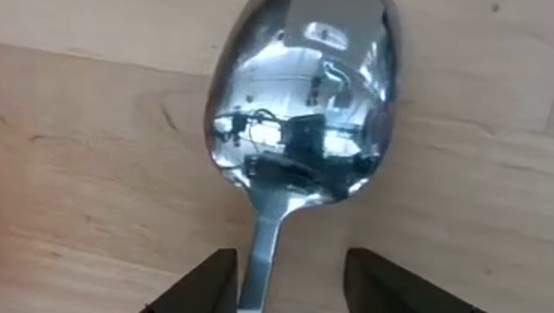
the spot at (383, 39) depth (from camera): 9.1 centimeters
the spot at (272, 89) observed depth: 8.8 centimeters
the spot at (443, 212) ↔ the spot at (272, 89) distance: 4.5 centimeters
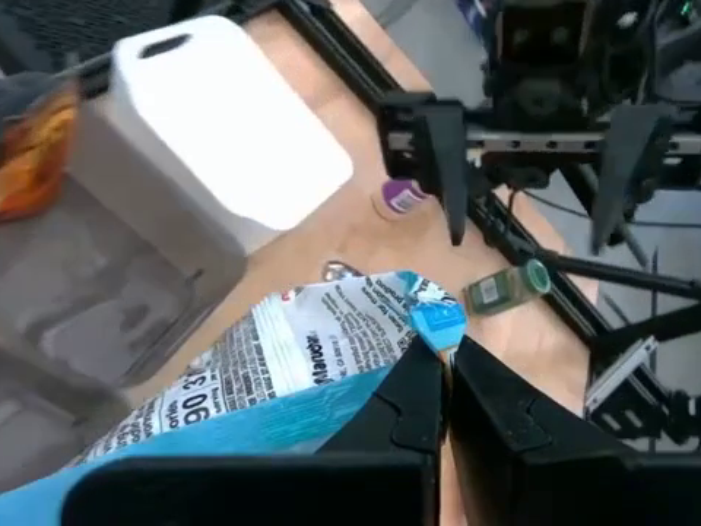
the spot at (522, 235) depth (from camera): 75.0 centimeters
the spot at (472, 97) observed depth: 269.8 centimeters
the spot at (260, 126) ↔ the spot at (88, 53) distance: 49.7 centimeters
